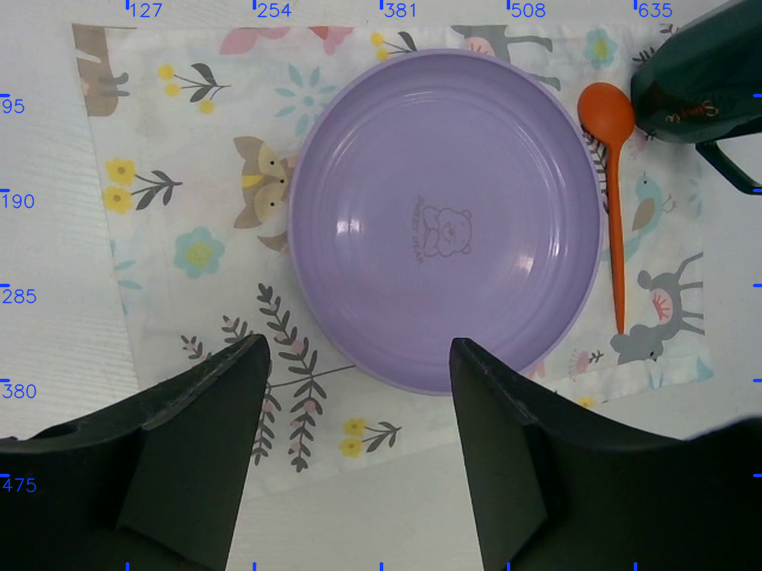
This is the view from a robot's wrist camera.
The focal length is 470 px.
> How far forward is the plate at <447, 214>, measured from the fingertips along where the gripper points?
~13.8 cm.
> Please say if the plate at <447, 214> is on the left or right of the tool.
Right.
